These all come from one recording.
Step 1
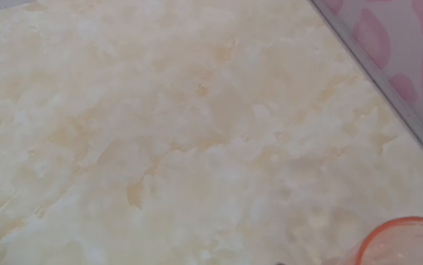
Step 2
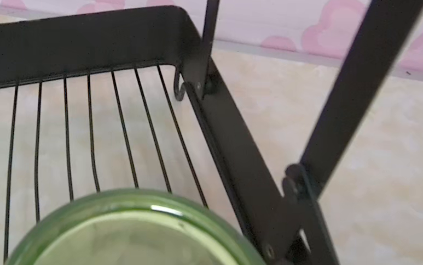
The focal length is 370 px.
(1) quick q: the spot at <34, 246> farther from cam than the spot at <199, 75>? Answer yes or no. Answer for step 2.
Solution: no
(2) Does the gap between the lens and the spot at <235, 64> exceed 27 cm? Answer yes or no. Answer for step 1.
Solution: yes
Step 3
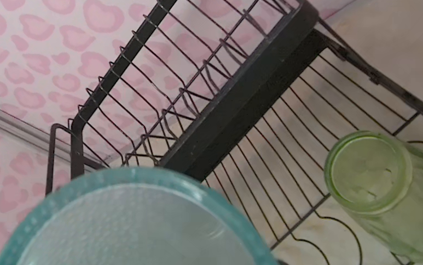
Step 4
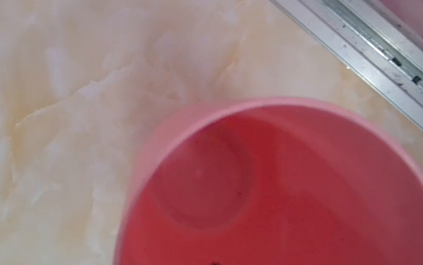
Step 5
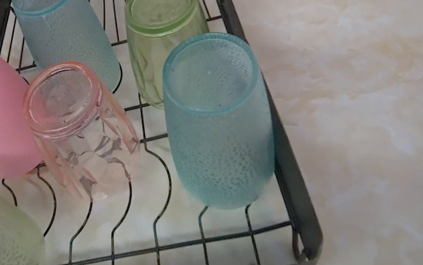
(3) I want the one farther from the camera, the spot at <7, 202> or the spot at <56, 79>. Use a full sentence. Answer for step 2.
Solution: Depth comparison of the spot at <7, 202> and the spot at <56, 79>: the farther is the spot at <56, 79>.
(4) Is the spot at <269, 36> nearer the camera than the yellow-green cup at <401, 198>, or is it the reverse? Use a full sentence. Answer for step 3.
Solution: Out of the spot at <269, 36> and the yellow-green cup at <401, 198>, closest to the camera is the spot at <269, 36>.
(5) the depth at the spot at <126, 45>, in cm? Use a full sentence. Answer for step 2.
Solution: The picture puts the spot at <126, 45> at a depth of 25.6 cm.
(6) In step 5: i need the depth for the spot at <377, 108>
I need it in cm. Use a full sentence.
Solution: By my estimate, the spot at <377, 108> is 37.1 cm from the camera.
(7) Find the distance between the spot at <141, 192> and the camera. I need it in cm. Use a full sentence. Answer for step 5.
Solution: The distance from the camera to the spot at <141, 192> is 31.8 cm.
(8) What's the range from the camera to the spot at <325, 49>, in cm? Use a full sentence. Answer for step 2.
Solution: The spot at <325, 49> has a depth from the camera of 37.2 cm.
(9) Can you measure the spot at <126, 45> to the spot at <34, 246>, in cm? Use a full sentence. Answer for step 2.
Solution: From the spot at <126, 45> to the spot at <34, 246> it is 19.6 cm.
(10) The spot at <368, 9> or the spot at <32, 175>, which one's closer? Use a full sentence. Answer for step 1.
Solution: Of the two, the spot at <32, 175> and the spot at <368, 9>, the one nearest the camera is the spot at <32, 175>.
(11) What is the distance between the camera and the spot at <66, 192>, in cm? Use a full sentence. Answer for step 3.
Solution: The spot at <66, 192> is at a depth of 7.7 cm.
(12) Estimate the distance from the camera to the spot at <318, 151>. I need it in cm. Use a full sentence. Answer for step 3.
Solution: In camera coordinates, the spot at <318, 151> has a depth of 49.4 cm.
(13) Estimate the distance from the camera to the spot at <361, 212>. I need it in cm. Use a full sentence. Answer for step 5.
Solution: The distance from the camera to the spot at <361, 212> comes out to 32.7 cm.
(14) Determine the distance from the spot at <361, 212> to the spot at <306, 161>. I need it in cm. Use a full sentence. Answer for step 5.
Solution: The distance from the spot at <361, 212> to the spot at <306, 161> is 5.2 cm.
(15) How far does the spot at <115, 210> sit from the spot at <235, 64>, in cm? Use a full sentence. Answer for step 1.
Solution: The spot at <235, 64> and the spot at <115, 210> sit about 17.8 cm from each other.
